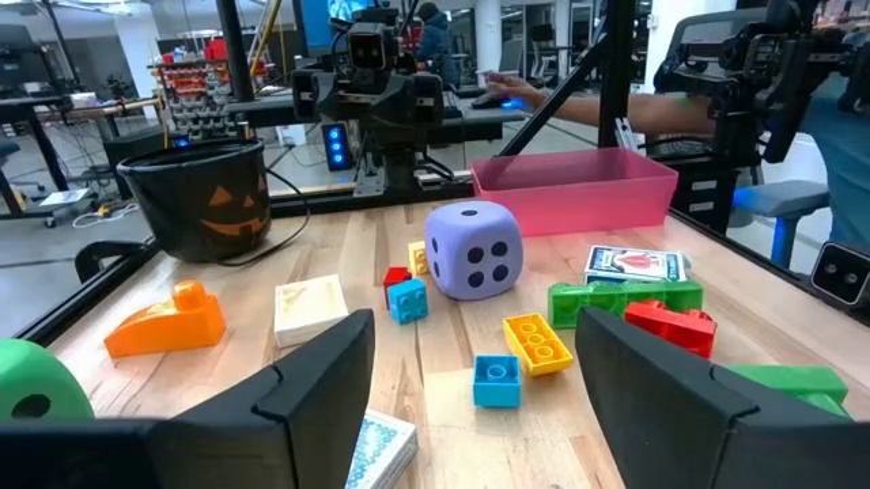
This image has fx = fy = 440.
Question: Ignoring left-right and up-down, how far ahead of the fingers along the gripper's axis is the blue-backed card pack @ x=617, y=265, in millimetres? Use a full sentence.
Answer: The blue-backed card pack @ x=617, y=265 lies ahead of the gripper tips, along the gripper axis, by 308 mm.

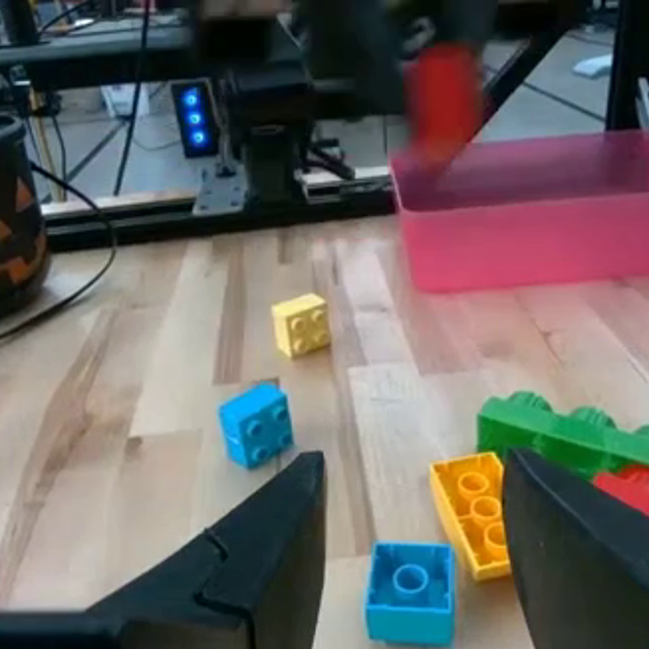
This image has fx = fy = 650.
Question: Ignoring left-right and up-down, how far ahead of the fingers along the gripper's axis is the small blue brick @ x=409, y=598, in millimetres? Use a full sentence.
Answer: The small blue brick @ x=409, y=598 lies ahead of the gripper tips, along the gripper axis, by 93 mm.

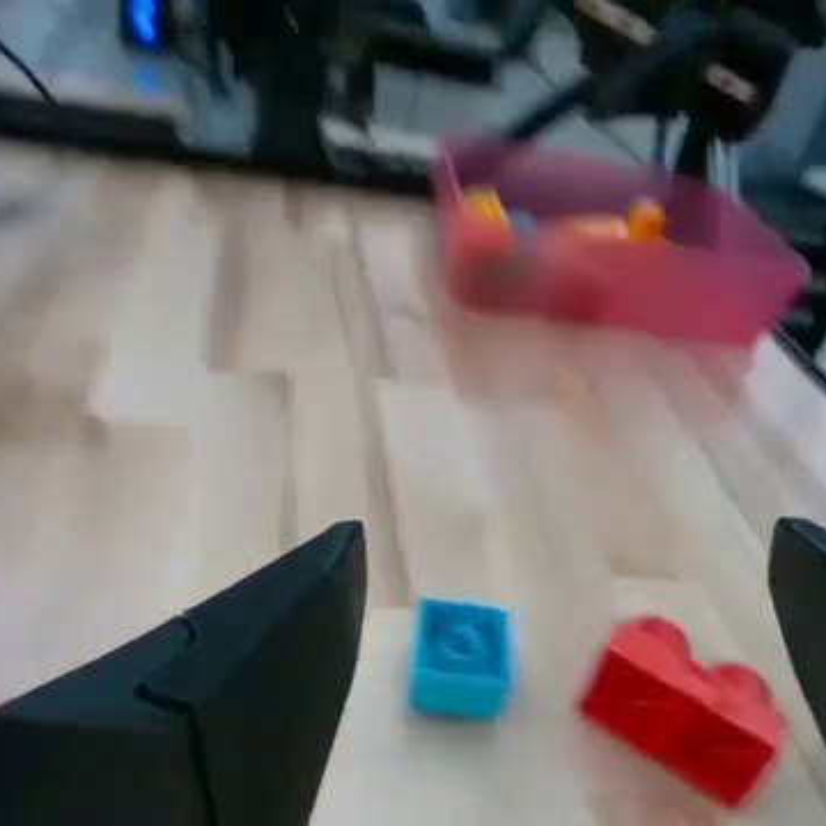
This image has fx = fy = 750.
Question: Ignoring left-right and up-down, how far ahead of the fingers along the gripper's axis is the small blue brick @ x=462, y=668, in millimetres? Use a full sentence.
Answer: The small blue brick @ x=462, y=668 lies ahead of the gripper tips, along the gripper axis, by 103 mm.

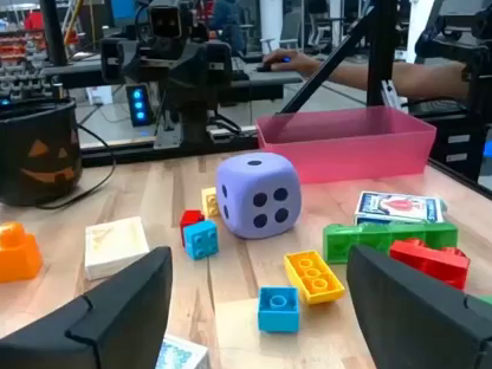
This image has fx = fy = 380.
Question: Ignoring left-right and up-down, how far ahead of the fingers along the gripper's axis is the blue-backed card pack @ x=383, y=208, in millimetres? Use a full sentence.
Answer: The blue-backed card pack @ x=383, y=208 lies ahead of the gripper tips, along the gripper axis, by 308 mm.

